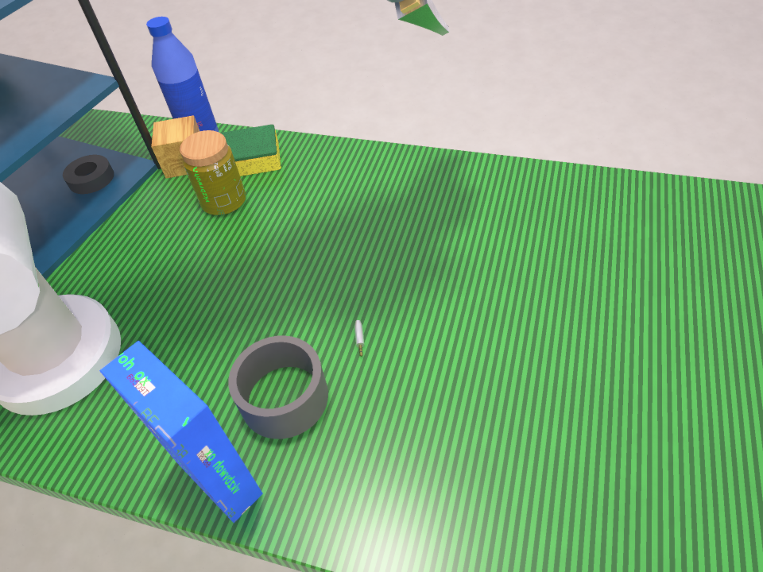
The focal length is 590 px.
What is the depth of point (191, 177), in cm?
76.1
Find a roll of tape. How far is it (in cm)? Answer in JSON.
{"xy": [91, 180], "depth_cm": 83.6}
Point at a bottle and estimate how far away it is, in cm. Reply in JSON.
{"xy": [179, 76], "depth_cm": 82.4}
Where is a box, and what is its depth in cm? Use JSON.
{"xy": [183, 428], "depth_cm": 41.6}
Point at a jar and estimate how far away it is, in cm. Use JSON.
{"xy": [213, 172], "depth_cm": 74.9}
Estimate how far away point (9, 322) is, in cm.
54.1
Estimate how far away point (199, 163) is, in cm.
73.7
